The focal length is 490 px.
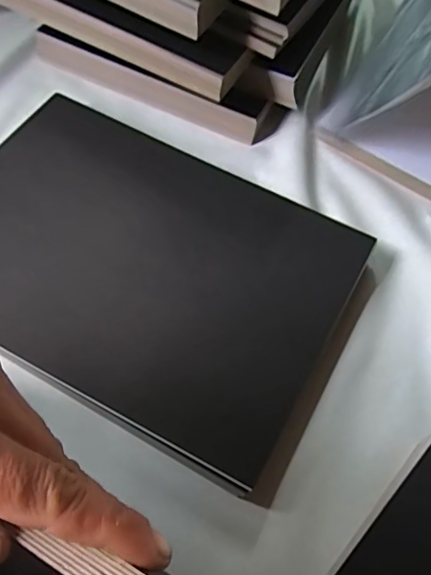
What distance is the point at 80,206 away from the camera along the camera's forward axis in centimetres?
66.6

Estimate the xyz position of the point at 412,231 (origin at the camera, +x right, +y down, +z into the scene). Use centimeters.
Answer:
(27.4, -6.7, 73.9)

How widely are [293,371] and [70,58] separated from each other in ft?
1.992

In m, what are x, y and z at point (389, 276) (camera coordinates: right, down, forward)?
(0.231, -0.005, 0.694)

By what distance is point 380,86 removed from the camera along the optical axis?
73.6 cm

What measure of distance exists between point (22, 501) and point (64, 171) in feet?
2.038

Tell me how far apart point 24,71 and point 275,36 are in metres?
0.379

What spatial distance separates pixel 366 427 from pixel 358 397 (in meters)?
0.036

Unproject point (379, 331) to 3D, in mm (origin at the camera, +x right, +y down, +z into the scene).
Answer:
(205, 63, 639)

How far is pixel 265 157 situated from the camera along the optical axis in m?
0.795

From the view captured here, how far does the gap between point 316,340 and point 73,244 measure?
1.091ft

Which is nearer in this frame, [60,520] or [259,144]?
[60,520]

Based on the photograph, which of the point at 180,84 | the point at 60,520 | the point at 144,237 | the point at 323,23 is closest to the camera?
the point at 60,520

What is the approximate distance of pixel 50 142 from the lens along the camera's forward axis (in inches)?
28.19

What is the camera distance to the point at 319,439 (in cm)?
54.3

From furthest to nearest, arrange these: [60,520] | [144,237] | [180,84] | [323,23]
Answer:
[323,23]
[180,84]
[144,237]
[60,520]

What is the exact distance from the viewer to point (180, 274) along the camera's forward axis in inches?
25.44

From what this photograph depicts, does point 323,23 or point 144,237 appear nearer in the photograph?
point 144,237

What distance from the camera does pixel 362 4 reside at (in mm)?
1070

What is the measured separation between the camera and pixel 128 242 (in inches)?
25.73

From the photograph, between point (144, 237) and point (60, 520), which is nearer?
point (60, 520)

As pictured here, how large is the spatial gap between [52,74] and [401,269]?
0.596 m

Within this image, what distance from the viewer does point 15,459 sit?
0.403 ft
